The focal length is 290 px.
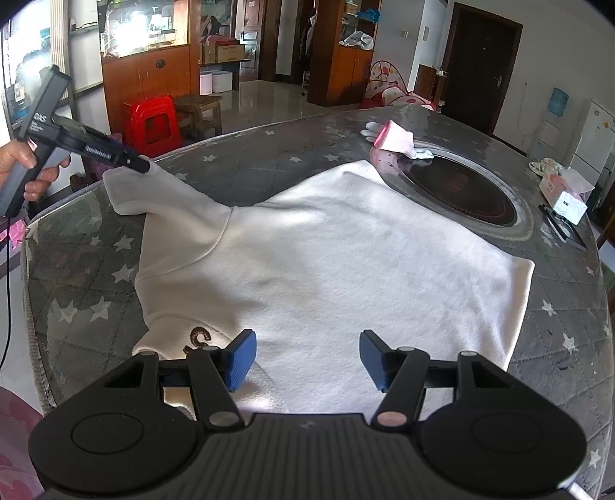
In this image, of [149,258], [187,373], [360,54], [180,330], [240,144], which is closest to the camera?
[187,373]

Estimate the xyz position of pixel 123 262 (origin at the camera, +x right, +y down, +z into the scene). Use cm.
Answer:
(-16.9, -0.4, 22.4)

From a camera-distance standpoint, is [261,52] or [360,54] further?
[261,52]

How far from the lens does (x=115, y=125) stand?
142.8 centimetres

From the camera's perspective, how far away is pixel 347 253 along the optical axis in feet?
0.833

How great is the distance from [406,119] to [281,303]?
2.290 ft

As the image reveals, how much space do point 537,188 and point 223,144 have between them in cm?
70.5

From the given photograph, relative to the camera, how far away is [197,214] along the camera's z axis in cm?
25.6

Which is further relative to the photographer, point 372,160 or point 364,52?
point 364,52

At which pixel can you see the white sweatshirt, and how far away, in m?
(338, 254), 0.251 m

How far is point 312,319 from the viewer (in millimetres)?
201

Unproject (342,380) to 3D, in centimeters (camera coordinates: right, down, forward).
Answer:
(2.2, 7.3, 17.1)

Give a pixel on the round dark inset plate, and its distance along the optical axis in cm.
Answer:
(457, 192), 40.0 cm

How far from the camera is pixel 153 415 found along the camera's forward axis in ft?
0.163

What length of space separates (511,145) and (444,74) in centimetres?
140.4

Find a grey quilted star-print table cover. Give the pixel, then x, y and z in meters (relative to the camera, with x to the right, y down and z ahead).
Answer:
(81, 269), at (-0.217, 0.003, 0.211)

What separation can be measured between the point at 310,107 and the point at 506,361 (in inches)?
136.94

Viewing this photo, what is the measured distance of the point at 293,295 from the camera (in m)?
0.214

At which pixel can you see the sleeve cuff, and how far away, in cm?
[127,192], 26.8 cm

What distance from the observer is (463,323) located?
0.688ft

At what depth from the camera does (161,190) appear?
270 millimetres
